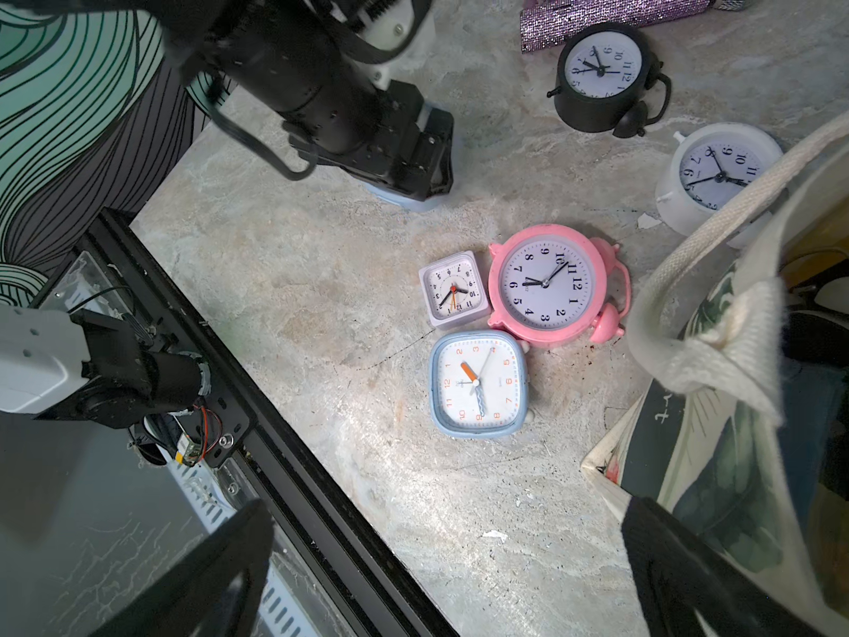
Suppose someone mistakenly exchanged the positions of the black-rimmed round clock at (608,67) and the light blue alarm clock at (477,361). Would the black-rimmed round clock at (608,67) end up on the left or right of the light blue alarm clock at (477,361) from this camera's view?
Left
Suppose wrapping paper unrolled sideways across the frame reached the light blue alarm clock at (477,361) first and the black-rimmed round clock at (608,67) second. Which edge, left or right, did it start at?
Left
Which direction, right or left, would a camera pan that heads toward the canvas bag at (725,359)?
Right
Which side of the white clock at (721,157) do I put my fingers on to slide it closer to the gripper, right or left, in the camera view?
Right
In a left-to-right mirrored copy of this picture, which half holds the part of the canvas bag at (725,359): right or left?
Left
